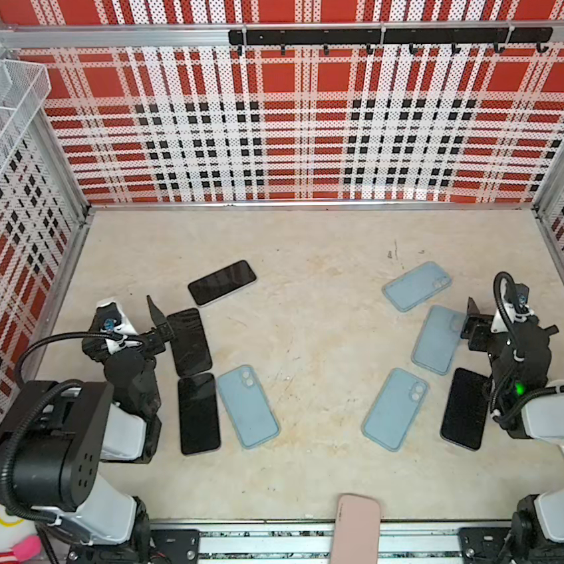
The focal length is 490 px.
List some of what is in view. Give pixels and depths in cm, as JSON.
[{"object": "black hook rail", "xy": [272, 36], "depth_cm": 89.5}]
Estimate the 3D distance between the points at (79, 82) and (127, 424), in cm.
71.6
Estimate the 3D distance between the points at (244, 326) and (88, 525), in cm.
50.6
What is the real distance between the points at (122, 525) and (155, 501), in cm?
18.3
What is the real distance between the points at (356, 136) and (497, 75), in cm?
31.8
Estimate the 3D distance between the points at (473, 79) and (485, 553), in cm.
86.7
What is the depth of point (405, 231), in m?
1.202
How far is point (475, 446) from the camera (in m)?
0.853
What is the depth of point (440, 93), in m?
1.047
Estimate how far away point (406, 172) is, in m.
1.230
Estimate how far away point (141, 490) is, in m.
0.822
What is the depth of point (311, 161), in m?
1.205
